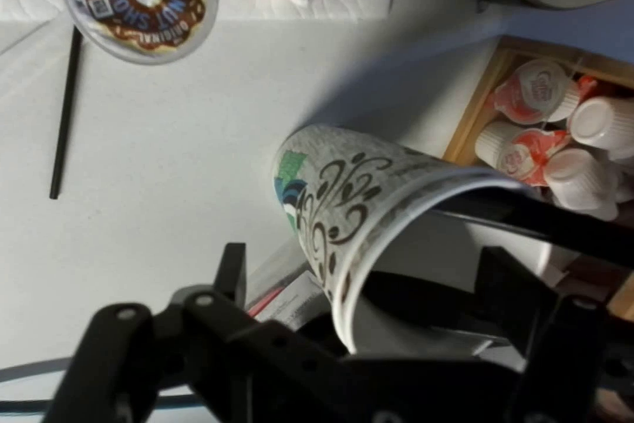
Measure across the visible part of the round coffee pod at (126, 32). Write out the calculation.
Real span: about 4.3 cm
Endpoints: (81, 32), (209, 32)
Span in pixels = 209 - 81 = 128 px
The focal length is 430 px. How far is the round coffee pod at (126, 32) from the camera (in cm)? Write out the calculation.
Depth = focal length * real span / span in pixels = 430 * 4.3 / 128 = 14.4 cm
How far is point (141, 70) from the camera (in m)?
0.201
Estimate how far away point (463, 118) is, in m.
0.275
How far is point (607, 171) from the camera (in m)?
0.255
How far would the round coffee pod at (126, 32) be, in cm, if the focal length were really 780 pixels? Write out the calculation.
Depth = focal length * real span / span in pixels = 780 * 4.3 / 128 = 26.2 cm
